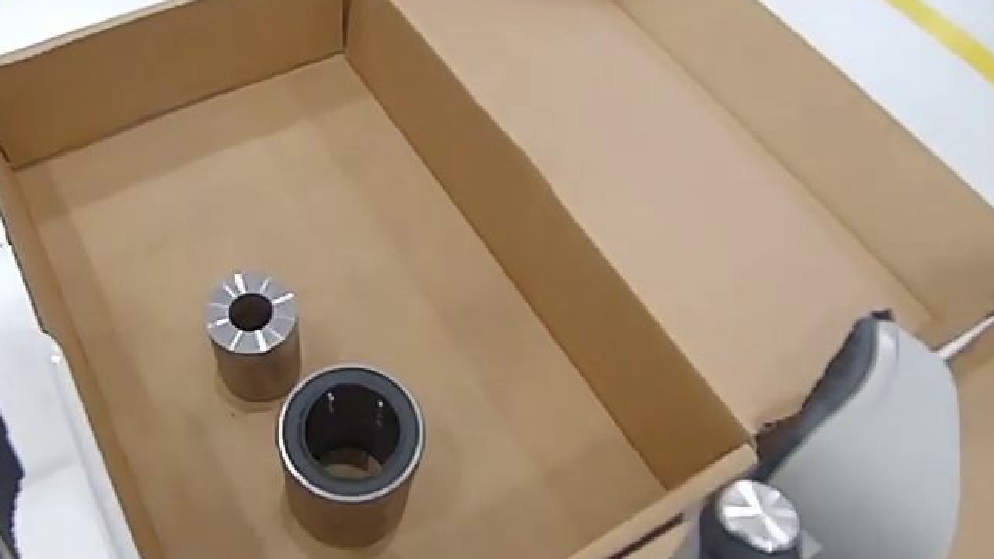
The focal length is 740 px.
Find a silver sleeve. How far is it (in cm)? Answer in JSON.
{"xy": [248, 339], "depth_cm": 29.0}
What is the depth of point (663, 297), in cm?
29.3
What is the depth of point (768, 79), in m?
0.442
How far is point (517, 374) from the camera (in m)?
0.341
